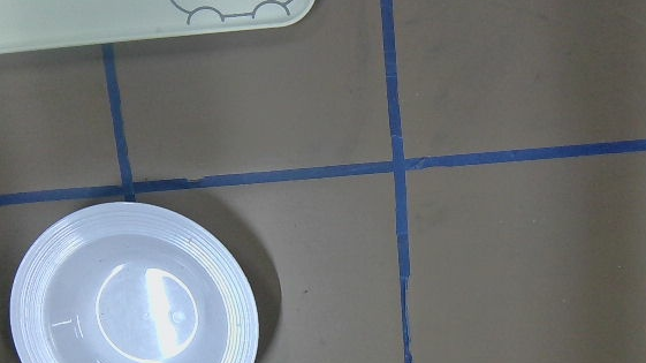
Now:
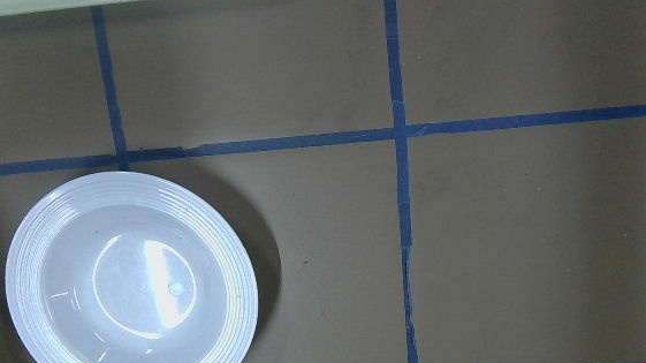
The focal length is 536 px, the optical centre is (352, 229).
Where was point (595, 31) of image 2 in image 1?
[587, 70]
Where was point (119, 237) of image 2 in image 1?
[122, 266]
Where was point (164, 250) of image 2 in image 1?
[166, 279]
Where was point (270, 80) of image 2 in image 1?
[273, 114]
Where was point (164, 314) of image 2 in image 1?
[165, 342]
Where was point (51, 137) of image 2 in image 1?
[59, 168]
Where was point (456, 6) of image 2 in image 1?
[453, 46]
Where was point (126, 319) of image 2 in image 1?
[127, 347]
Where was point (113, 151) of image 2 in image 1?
[119, 182]
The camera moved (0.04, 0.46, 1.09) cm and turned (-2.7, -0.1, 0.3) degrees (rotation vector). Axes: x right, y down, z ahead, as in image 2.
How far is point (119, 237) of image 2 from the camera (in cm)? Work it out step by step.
In image 1: (122, 266)
Lens distortion: small
With the camera's turn undone = (122, 266) rotated by (2.7, 0.1, -0.3) degrees = (124, 242)
Disparity in x = 124 - 119 = 5 px, too small to triangulate
Estimated depth ≈ 48.0 cm
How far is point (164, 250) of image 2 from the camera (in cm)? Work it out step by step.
In image 1: (166, 279)
Lens distortion: small
With the camera's turn undone = (166, 279) rotated by (2.7, 0.1, -0.3) degrees = (168, 255)
Disparity in y = 255 - 250 = 5 px, too small to triangulate
Estimated depth ≈ 48.3 cm
